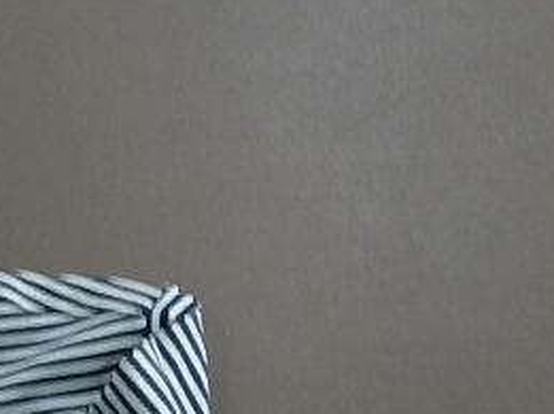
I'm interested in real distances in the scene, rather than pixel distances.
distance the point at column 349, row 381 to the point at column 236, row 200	8.8 cm
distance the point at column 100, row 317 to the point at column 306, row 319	8.1 cm
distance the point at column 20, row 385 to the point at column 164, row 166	11.0 cm
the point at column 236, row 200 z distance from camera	40.8 cm
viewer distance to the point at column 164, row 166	41.3 cm
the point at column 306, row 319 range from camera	38.7 cm
